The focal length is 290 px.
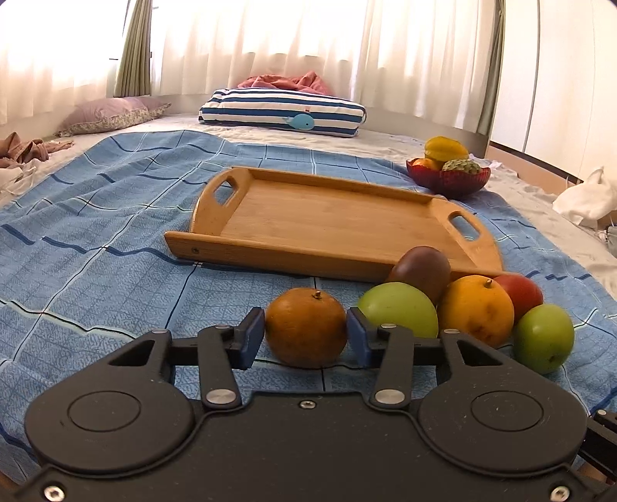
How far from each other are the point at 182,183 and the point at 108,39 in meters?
1.567

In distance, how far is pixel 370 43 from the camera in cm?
140.2

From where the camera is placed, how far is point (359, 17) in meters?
1.316

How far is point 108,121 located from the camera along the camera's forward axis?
37.95 inches

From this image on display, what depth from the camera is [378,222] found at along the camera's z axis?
1.252 ft

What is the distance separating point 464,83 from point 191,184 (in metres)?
1.873

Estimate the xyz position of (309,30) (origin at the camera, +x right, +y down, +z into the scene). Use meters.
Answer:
(0.011, -1.287, 1.390)

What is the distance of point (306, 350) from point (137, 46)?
1914mm

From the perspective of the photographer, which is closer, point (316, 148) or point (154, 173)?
point (154, 173)

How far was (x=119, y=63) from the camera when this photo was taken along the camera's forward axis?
117.4 cm

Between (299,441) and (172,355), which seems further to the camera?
(172,355)

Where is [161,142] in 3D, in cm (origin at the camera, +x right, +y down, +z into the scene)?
(-35.1, -24.2, 59.6)

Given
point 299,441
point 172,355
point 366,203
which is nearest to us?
point 299,441

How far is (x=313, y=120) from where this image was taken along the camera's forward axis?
1117 millimetres

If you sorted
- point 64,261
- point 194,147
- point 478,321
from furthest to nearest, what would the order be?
1. point 194,147
2. point 64,261
3. point 478,321

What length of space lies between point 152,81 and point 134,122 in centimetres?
52.8

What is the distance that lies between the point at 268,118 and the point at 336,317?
1140 millimetres

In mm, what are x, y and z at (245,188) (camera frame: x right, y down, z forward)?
(-91, -82, 413)

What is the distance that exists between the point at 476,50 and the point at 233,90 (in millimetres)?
1593

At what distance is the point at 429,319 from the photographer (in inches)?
6.61

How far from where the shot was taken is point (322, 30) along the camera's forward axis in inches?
54.66

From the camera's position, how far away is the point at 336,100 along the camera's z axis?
1137mm
